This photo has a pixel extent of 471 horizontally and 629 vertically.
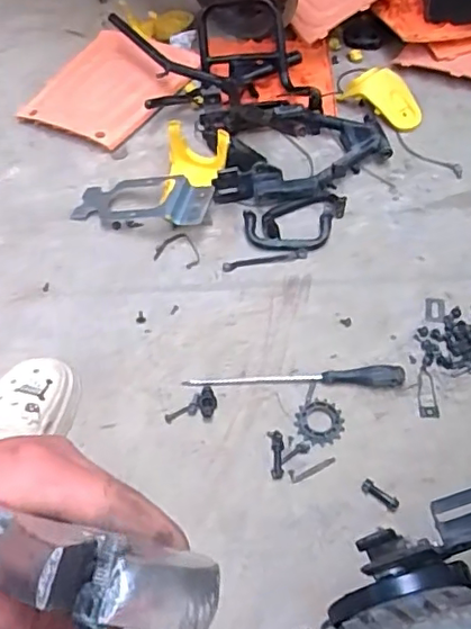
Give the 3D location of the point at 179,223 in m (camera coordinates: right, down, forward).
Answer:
(-0.095, -0.154, 1.069)

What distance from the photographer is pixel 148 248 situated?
1.07 m

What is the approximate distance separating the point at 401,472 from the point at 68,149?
0.85 m

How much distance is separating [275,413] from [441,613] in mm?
504

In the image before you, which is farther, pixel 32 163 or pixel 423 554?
pixel 32 163

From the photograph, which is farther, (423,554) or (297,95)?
(297,95)

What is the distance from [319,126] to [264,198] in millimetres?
225

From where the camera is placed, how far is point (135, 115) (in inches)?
49.76

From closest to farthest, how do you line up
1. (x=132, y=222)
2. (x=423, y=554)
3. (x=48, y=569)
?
(x=48, y=569) < (x=423, y=554) < (x=132, y=222)

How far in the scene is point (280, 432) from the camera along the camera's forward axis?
879mm

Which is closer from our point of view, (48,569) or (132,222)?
(48,569)

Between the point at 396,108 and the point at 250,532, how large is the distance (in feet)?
2.77

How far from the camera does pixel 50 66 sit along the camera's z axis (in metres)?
1.41

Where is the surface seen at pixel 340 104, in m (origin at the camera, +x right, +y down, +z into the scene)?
(0.212, -0.427, 1.256)

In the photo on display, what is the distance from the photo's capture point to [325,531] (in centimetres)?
80.4

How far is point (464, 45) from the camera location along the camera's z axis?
1.30 metres

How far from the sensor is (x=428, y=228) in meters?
1.07

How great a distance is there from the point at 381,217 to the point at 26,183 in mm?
652

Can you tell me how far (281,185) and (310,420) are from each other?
1.389 feet

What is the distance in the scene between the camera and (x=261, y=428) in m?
0.89

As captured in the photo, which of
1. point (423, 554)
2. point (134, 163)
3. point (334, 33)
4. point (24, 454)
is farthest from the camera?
point (334, 33)

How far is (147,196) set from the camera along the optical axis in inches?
43.88

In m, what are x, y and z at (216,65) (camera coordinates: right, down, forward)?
(-0.040, -0.516, 1.285)
